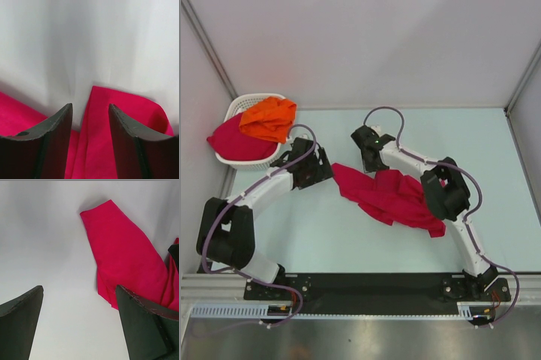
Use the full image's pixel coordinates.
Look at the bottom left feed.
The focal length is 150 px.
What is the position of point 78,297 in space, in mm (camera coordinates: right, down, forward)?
(-19, 45, 236)

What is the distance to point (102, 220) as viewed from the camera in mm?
210

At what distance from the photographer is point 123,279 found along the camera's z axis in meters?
0.250

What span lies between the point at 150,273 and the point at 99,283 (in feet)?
0.319

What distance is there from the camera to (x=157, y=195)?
23.8 cm

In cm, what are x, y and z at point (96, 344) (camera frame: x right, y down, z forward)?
(1.4, 14.2, 27.7)

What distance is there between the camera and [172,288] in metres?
0.288

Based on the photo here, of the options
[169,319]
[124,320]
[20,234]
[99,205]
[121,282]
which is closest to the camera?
[169,319]

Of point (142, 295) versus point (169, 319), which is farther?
point (142, 295)

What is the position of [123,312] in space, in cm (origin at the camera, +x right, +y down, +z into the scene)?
(2.9, 3.6, 12.5)

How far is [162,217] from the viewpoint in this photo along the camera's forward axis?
252 mm

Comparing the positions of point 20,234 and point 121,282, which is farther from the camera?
point 121,282

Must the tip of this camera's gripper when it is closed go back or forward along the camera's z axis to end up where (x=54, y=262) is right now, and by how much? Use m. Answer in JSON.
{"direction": "forward", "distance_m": 0.059}

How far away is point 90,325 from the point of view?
260 millimetres

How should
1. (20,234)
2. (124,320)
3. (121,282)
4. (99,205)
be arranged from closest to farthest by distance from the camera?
(124,320) → (20,234) → (99,205) → (121,282)

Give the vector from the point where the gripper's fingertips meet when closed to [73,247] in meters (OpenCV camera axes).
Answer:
(-0.012, -0.052, 0.063)

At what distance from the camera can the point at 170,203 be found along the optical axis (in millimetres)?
251

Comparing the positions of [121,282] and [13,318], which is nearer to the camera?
[13,318]

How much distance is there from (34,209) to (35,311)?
13.0 cm

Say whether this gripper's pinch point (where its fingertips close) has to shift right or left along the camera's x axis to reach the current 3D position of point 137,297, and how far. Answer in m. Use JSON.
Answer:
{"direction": "right", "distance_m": 0.047}

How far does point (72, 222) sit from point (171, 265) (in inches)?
7.84

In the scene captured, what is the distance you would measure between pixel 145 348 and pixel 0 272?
0.186 m

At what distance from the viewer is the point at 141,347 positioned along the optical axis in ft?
0.299

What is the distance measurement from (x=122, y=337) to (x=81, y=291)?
0.140 m

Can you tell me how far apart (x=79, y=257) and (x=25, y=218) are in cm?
9.0

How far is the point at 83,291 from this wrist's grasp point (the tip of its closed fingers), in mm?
89

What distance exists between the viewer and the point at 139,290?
26.4 centimetres
